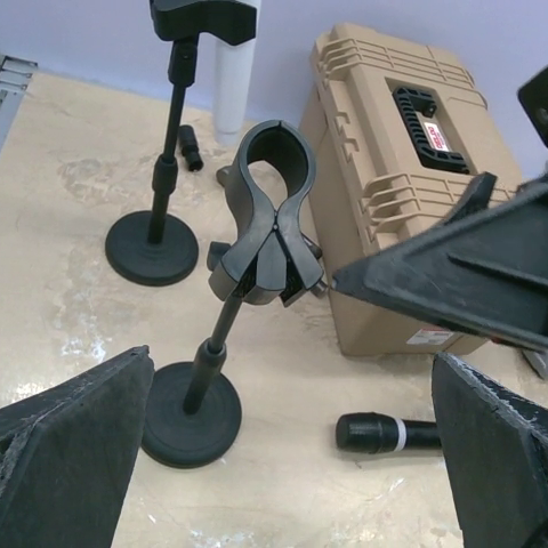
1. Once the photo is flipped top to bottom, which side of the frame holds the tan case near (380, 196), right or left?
Right.
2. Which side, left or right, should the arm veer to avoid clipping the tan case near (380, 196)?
Left.
